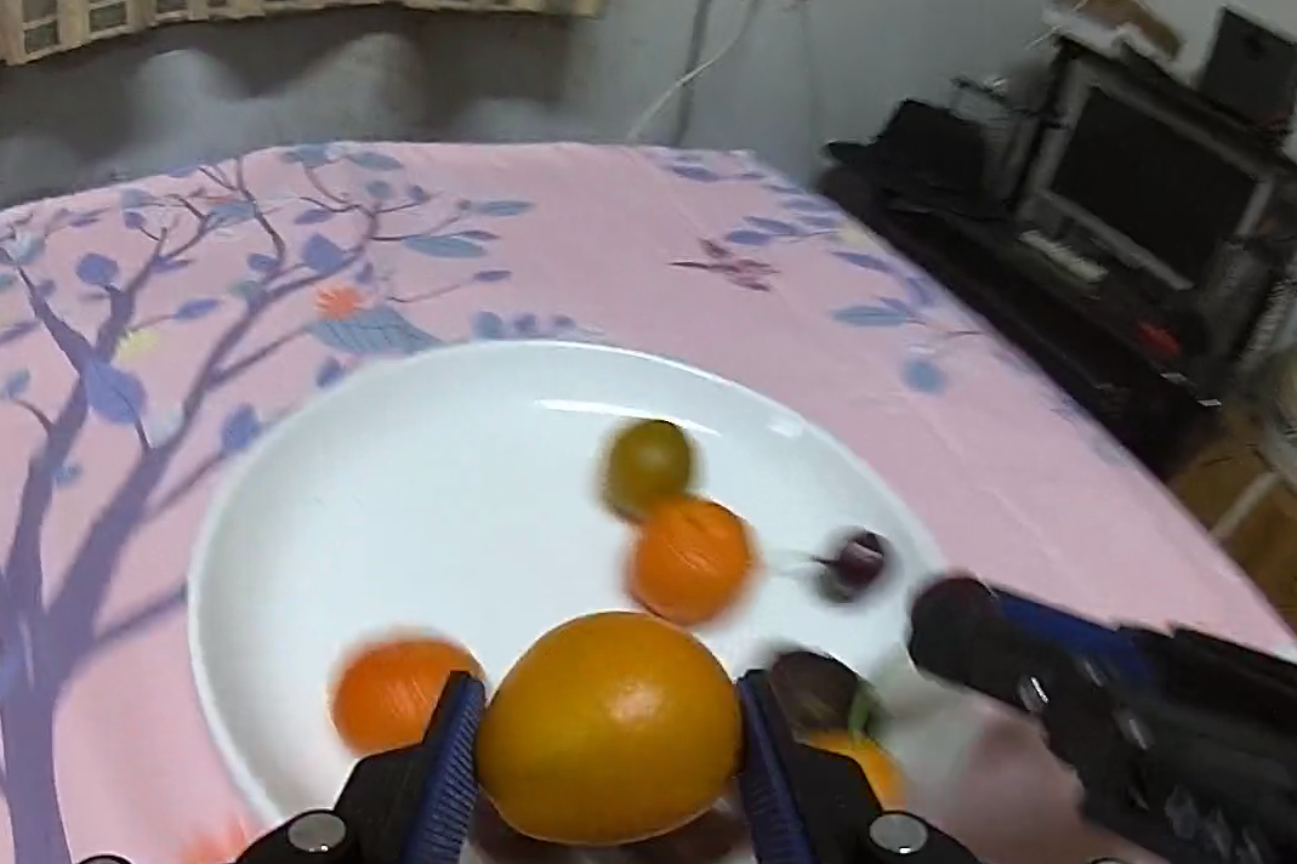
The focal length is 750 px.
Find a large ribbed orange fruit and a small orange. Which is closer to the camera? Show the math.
Large ribbed orange fruit: at (612, 731), depth ≈ 10.1 cm
Small orange: at (692, 561), depth ≈ 23.9 cm
Comparison: 10.1 < 23.9
Answer: large ribbed orange fruit
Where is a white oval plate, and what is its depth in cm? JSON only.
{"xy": [430, 495], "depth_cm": 27.7}
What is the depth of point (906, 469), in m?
0.35
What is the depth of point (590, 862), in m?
0.18
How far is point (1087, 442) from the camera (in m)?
0.39
